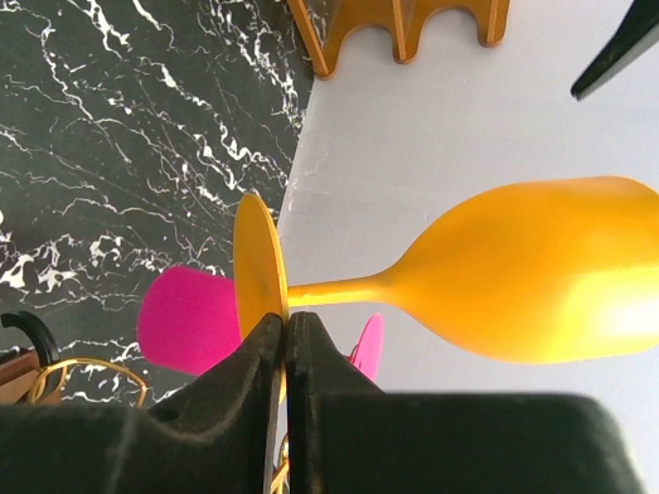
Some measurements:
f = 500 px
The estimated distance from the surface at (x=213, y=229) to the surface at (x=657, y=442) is 65.7 centimeters.
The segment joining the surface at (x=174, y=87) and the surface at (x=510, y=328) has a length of 45.1 centimeters.
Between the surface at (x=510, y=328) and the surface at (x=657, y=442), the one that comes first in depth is the surface at (x=510, y=328).
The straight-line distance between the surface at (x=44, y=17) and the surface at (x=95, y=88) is 6.8 centimeters.
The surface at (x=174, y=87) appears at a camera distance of 51.8 centimeters.
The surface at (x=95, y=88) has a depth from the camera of 41.9 centimeters.
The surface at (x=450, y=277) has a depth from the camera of 18.4 centimeters.
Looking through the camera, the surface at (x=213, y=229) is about 64.2 centimeters away.
